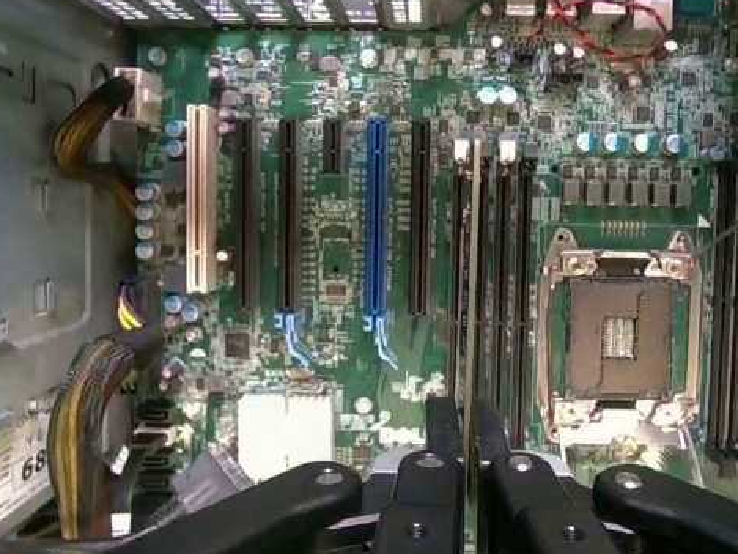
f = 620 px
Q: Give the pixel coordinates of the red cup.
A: not found
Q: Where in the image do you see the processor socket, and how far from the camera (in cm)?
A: 625,336, 29.2 centimeters
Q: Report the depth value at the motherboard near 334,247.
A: roughly 29.2 centimeters
